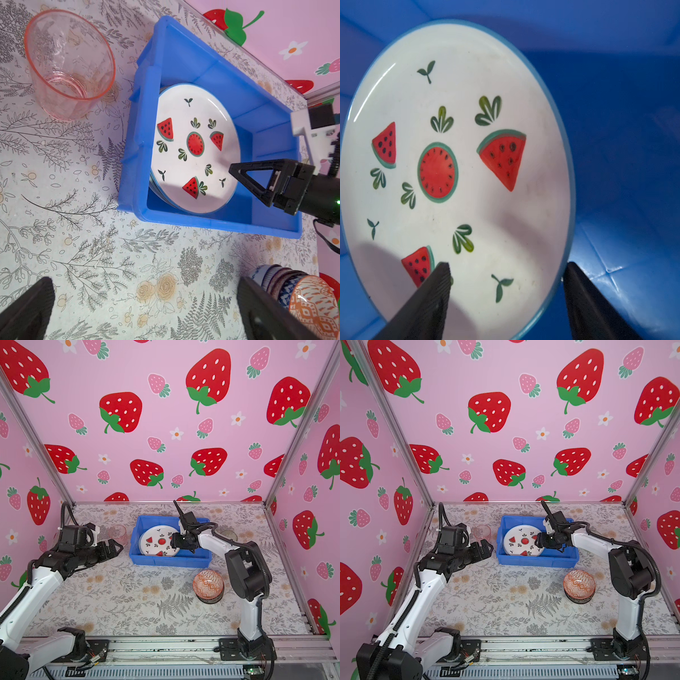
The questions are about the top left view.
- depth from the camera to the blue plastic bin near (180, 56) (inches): 11.8
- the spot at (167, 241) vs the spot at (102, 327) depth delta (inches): 3.2
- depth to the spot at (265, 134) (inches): 19.1
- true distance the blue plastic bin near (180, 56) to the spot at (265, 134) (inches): 11.4
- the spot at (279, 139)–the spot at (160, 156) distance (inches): 12.1
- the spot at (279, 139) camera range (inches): 18.0
